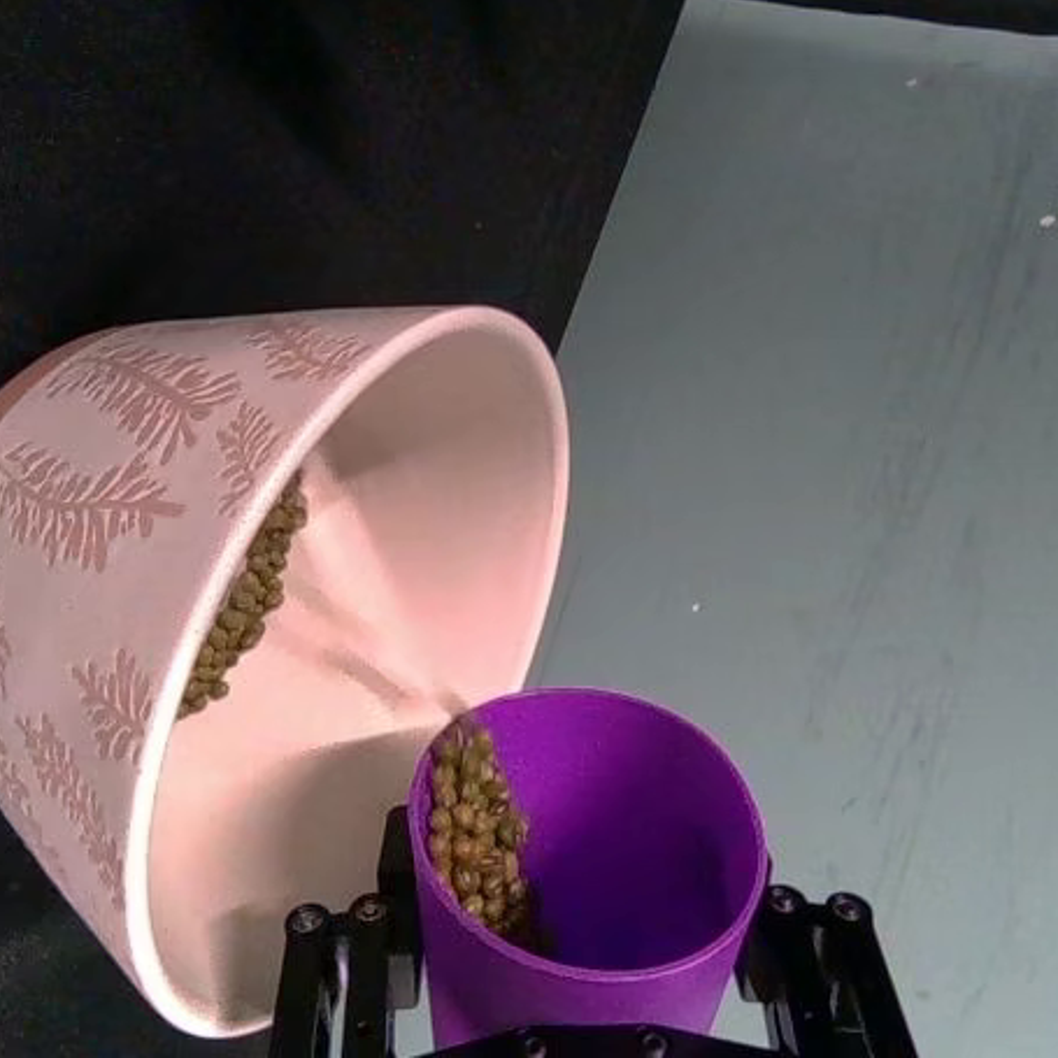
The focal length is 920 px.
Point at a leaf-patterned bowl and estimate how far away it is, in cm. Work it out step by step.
Position in the image: (91, 517)
Endpoints: (28, 845), (427, 311)
Size in pixels = √((427 - 28)² + (845 - 311)²) = 667 px
Actual size ≈ 9.9 cm
Depth = focal length · actual size / size in pixels = 920 · 9.9 / 667 = 13.7 cm
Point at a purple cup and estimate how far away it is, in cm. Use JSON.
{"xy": [649, 861], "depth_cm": 15.8}
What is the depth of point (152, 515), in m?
0.119
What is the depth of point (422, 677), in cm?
22.8
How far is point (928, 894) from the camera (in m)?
0.564
